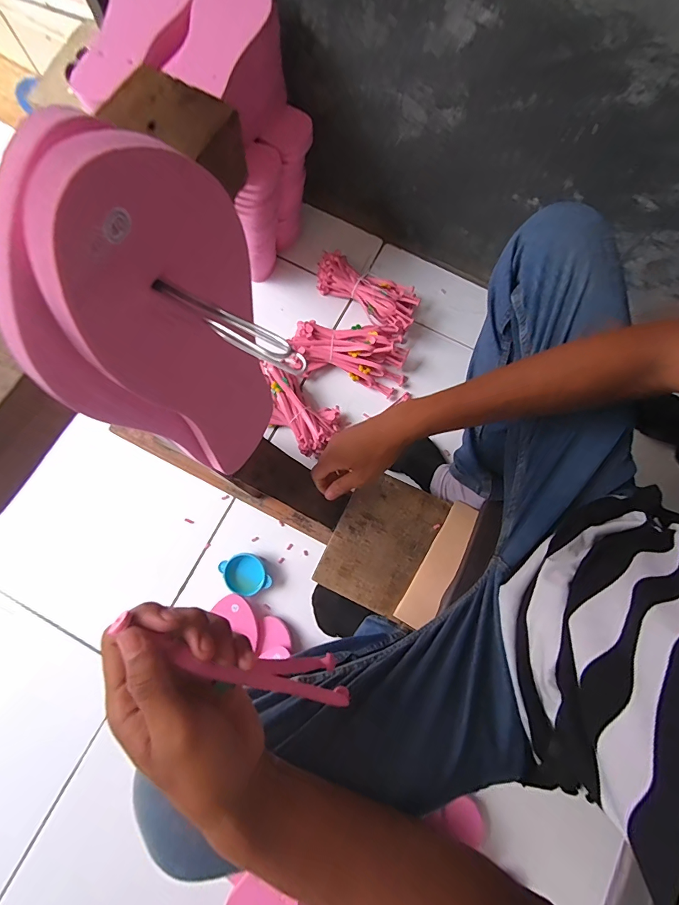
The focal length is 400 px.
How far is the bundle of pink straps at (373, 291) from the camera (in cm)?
76.6
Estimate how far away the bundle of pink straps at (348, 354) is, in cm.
74.5
